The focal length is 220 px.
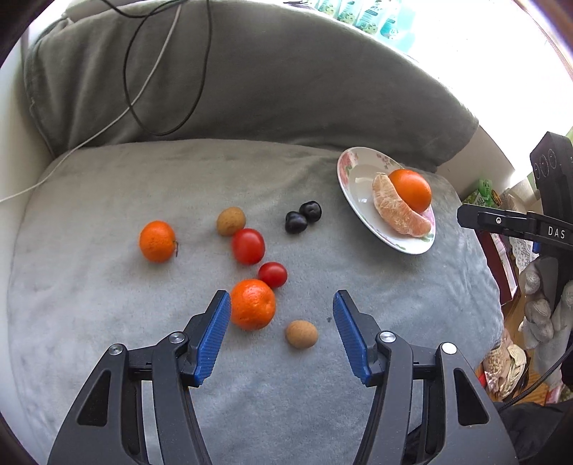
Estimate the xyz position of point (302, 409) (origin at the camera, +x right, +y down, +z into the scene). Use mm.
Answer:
(18, 151, 149)

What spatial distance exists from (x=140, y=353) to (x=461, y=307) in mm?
403

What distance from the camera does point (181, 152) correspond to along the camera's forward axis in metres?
0.242

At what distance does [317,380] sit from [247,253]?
132 millimetres

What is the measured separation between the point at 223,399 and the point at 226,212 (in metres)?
0.168

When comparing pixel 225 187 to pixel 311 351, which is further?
pixel 225 187

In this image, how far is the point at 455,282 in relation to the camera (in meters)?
0.275

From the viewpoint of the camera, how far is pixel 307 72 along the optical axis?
22.1 cm

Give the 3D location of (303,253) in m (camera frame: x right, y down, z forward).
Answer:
(0.023, 0.017, 0.227)

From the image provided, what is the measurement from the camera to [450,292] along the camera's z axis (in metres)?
0.261

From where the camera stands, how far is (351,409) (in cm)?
15.6

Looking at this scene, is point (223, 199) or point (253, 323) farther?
point (223, 199)

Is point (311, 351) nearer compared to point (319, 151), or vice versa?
point (311, 351)

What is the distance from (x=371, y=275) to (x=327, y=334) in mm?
91

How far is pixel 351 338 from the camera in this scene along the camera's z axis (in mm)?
83

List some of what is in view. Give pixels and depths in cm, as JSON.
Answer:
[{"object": "peeled citrus segment", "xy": [395, 211], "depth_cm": 25.8}, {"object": "floral plate", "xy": [353, 179], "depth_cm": 28.6}, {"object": "rolled grey cushion", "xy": [287, 89], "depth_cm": 24.3}]

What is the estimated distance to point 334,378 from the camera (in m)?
0.170

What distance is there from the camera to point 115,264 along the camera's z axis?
16.3 centimetres
